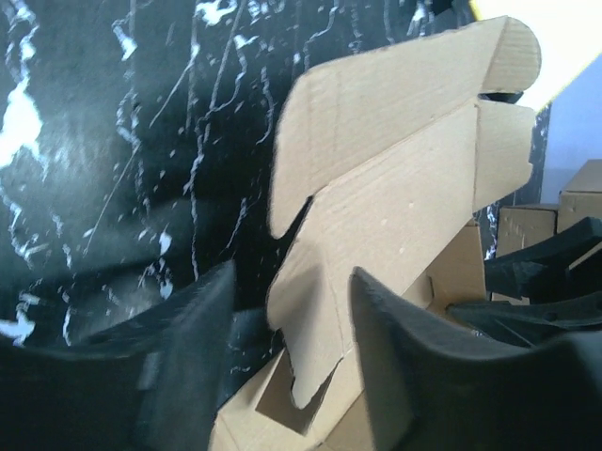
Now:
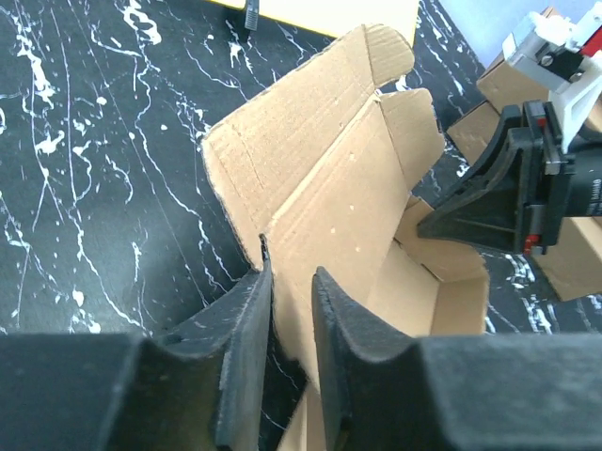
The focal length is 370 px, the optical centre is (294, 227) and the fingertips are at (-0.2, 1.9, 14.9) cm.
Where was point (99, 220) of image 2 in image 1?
[223, 150]
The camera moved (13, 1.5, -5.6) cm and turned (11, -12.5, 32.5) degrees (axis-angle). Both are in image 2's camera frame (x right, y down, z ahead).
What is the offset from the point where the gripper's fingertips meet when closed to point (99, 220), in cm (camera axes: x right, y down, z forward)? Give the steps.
Same point in image 1: (223, 150)
Lens distortion: small
Corrected for the turn = (223, 150) rotated by (-11, 12.5, -32.5) degrees = (291, 246)
Shift in x = 291 - 99 = 192 px
Pixels from centre = 291 - 294 = -3 px
Depth = (focal length * move right - pixels from centre * move ahead) / shift = (370 * 13 - (-3) * (-5.6)) / 192 = (4810 - 16.8) / 192 = 4793.2 / 192 = 25.0 cm
Right of the camera = (x - centre x) * depth / focal length = (99 - 294) * 25.0 / 370 = -13.2 cm
Down from the camera = (y - centre y) * depth / focal length = (220 - 227) * 25.0 / 370 = -0.5 cm
From the fingertips = (right, down, depth) - fingertips = (-13.2, -0.5, 25.0) - (-0.2, 1.9, 14.9) = (-13.0, -2.4, 10.1) cm
If I closed now, would that point be between the fingertips? no
